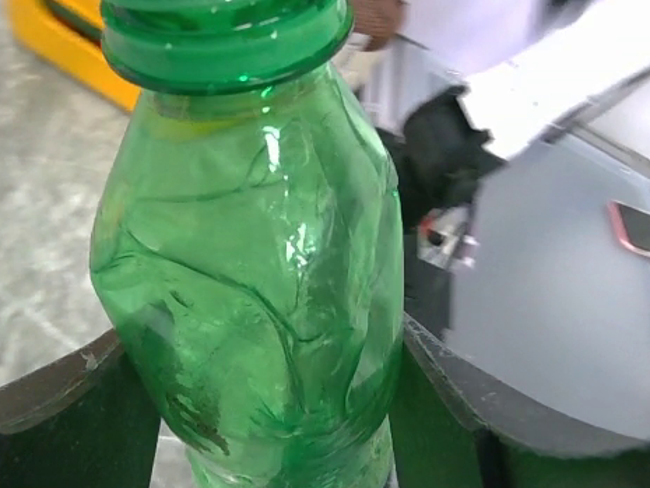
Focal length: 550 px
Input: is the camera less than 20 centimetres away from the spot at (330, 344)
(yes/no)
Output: Yes
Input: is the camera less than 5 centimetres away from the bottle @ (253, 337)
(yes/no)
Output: No
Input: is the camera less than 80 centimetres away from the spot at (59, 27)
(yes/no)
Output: Yes
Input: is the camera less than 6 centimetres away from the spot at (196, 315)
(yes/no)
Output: No
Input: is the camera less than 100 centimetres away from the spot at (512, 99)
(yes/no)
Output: Yes
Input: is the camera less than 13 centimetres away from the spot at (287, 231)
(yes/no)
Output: Yes
